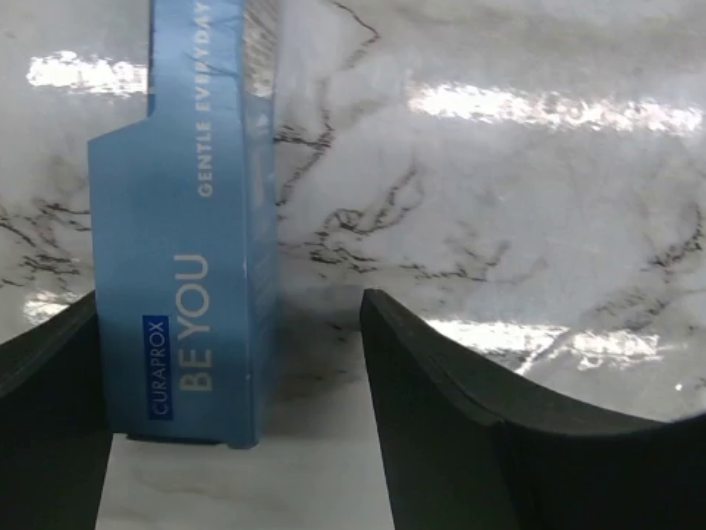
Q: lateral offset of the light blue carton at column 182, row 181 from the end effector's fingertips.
10 mm left.
